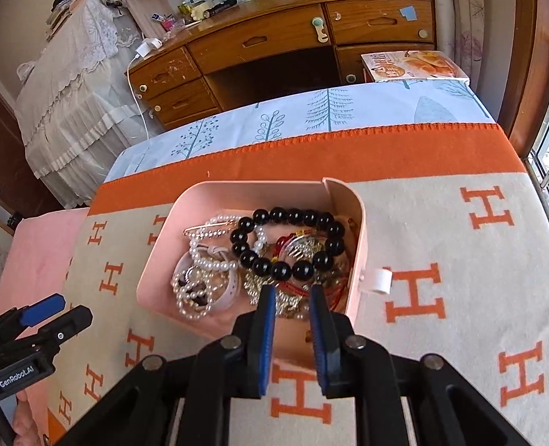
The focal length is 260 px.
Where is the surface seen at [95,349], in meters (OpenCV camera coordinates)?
(-0.234, 0.160, 0.243)

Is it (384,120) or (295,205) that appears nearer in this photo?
(295,205)

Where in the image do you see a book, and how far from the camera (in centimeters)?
[415, 65], 47.3 centimeters

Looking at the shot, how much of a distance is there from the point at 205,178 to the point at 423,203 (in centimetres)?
25.1

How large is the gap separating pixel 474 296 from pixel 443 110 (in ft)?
0.754

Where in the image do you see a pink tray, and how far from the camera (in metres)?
(155,259), 0.219 metres

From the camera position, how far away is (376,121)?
10.77 inches

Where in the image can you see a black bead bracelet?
[286, 243]

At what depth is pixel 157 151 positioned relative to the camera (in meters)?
0.418

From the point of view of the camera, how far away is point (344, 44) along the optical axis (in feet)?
2.169

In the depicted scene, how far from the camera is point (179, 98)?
3.155ft

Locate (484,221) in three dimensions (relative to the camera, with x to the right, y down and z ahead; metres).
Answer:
(0.181, -0.002, 0.169)

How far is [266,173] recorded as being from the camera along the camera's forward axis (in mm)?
283

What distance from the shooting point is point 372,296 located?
0.179 meters

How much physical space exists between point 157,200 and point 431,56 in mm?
719

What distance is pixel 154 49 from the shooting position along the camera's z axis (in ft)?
2.715

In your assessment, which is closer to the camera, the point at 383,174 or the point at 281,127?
the point at 383,174

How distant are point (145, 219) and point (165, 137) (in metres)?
0.197

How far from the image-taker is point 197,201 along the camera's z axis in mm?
253

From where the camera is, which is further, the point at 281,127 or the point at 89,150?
the point at 89,150
